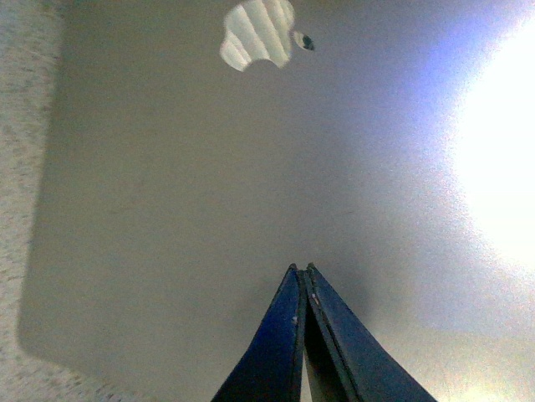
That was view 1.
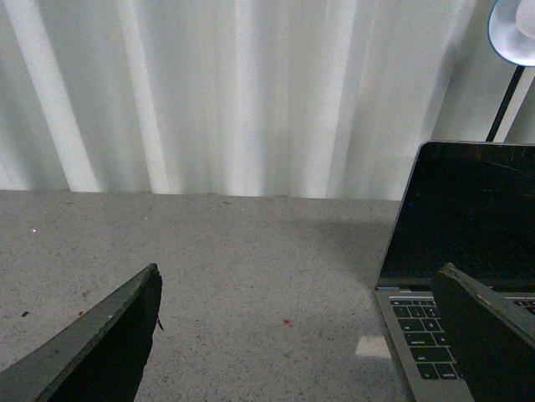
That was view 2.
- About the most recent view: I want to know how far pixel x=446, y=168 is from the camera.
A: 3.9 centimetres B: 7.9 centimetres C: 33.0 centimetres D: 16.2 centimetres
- C
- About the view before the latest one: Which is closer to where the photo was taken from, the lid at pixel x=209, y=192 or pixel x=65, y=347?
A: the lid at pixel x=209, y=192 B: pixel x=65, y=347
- A
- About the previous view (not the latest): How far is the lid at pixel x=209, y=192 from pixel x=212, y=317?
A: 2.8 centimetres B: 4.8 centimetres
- B
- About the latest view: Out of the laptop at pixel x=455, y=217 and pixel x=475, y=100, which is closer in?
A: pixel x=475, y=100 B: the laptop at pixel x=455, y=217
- B
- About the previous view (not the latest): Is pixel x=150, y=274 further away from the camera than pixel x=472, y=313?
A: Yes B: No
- A
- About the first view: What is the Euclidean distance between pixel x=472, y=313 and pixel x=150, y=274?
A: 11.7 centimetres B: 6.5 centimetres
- A
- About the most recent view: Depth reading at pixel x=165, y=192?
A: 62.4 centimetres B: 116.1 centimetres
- A
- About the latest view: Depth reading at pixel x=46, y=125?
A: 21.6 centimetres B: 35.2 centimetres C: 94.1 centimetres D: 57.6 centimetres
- D
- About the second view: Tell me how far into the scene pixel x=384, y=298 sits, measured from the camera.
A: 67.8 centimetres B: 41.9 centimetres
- B
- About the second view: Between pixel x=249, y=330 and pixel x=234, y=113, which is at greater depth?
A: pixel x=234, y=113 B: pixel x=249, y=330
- A
